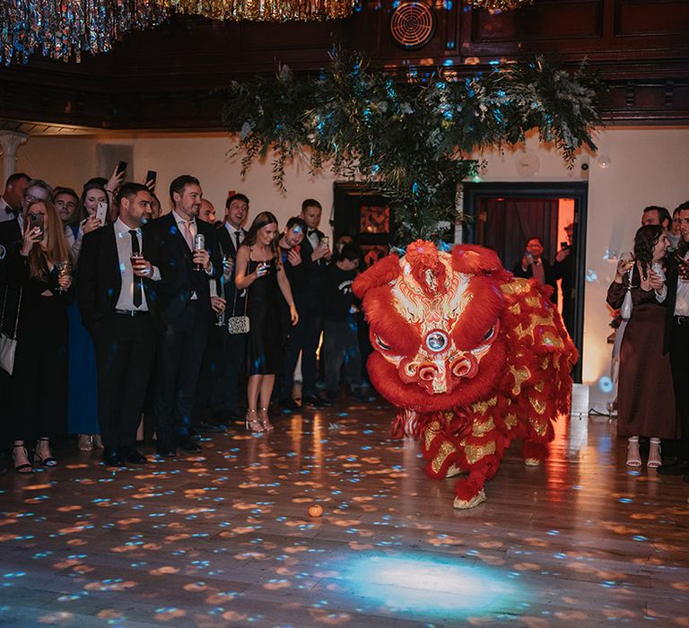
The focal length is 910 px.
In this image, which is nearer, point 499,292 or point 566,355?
point 499,292

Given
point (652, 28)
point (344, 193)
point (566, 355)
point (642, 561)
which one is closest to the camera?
point (642, 561)

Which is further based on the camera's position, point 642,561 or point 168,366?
point 168,366

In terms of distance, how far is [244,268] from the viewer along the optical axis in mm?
6691

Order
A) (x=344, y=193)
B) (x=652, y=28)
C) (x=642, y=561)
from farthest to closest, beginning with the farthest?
(x=344, y=193) > (x=652, y=28) > (x=642, y=561)

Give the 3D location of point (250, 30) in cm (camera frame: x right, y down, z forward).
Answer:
(-95, -287, 923)

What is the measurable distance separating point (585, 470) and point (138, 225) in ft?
10.7

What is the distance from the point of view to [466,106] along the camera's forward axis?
5816 millimetres

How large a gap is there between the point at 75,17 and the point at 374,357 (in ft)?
10.6

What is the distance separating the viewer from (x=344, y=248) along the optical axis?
8.86 m

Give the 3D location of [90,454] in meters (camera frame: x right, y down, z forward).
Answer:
(-1.69, 0.93, 6.05)

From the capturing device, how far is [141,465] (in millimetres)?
5738

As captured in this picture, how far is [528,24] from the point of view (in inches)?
340

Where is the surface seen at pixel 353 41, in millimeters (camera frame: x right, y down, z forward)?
(84, -2669, 8922)

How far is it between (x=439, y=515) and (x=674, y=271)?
2249mm

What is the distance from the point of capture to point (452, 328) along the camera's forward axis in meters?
4.50

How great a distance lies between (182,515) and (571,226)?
6432 mm

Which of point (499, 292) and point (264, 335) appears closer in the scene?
point (499, 292)

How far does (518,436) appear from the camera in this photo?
575 cm

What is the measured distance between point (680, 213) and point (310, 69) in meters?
4.49

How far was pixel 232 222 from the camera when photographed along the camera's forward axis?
7309 mm

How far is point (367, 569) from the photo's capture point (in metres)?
3.91

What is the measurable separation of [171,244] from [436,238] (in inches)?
69.2
